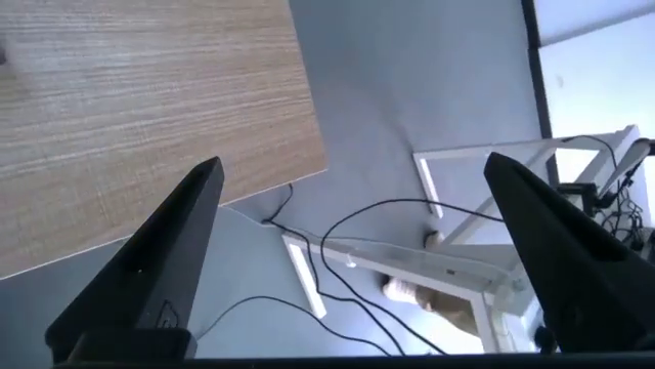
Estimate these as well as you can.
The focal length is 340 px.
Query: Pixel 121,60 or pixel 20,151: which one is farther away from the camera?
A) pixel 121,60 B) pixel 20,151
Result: A) pixel 121,60
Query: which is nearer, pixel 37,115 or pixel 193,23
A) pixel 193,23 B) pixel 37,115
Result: B) pixel 37,115
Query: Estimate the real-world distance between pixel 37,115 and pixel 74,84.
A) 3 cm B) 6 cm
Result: A) 3 cm
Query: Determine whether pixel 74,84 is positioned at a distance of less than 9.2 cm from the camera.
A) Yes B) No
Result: B) No
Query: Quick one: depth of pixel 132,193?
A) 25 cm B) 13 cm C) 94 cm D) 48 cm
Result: A) 25 cm
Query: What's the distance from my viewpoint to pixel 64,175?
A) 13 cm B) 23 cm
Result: B) 23 cm
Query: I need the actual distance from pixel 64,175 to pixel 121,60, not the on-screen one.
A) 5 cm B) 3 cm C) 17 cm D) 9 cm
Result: D) 9 cm
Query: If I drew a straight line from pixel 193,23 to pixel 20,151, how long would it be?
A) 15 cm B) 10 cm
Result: A) 15 cm
